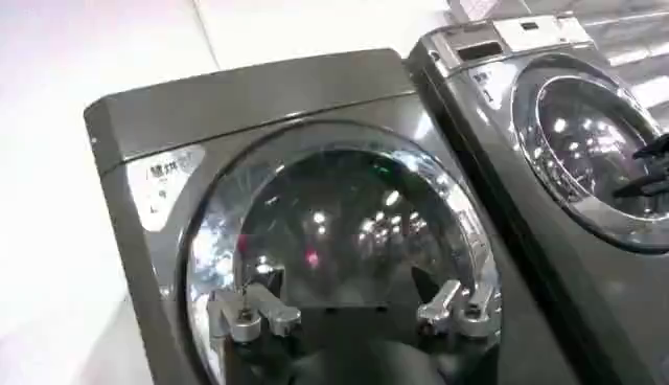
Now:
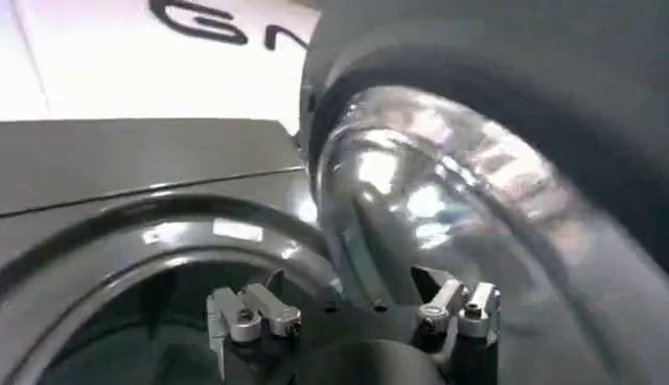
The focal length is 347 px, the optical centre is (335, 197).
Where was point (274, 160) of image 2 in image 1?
[387, 87]
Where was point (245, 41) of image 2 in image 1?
out of view
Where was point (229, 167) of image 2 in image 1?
[350, 96]
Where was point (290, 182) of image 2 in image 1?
[399, 106]
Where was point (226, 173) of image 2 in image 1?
[348, 101]
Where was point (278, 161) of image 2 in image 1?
[390, 85]
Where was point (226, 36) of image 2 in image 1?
out of view
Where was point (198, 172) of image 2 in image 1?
[327, 102]
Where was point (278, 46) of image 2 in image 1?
out of view
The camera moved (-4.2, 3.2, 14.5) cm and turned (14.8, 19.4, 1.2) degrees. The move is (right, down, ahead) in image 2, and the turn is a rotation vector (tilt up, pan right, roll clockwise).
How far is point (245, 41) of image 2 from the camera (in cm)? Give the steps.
In image 1: out of view, so can't triangulate
Depth by eye ≈ 263.6 cm
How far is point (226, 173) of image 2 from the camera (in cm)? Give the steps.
In image 1: (348, 101)
Lens distortion: small
Without the rotation = (348, 101) rotated by (-14.8, -19.4, -1.2) degrees = (227, 193)
Parallax in y = 193 - 173 = 20 px
Pixels from centre = 193 - 197 = -4 px
Depth = (focal length × move down - pixels from centre × move ahead) / parallax = (347 × 3.2 - (-4) × 14.5) / 20 = (1110.4 - (-58)) / 20 = 1168.4 / 20 = 58.4 cm
